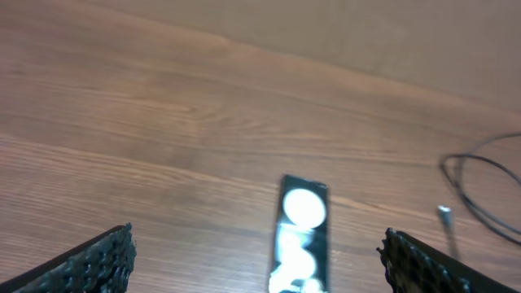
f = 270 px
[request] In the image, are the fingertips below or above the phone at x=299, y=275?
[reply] Above.
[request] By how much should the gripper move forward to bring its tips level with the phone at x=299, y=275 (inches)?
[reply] ~5.4 inches.
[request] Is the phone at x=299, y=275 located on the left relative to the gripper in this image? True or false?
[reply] False.
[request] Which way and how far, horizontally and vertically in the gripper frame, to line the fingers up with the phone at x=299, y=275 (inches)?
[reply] Right: 1.7 inches / down: 7.7 inches.
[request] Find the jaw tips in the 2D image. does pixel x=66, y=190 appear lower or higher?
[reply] Higher.
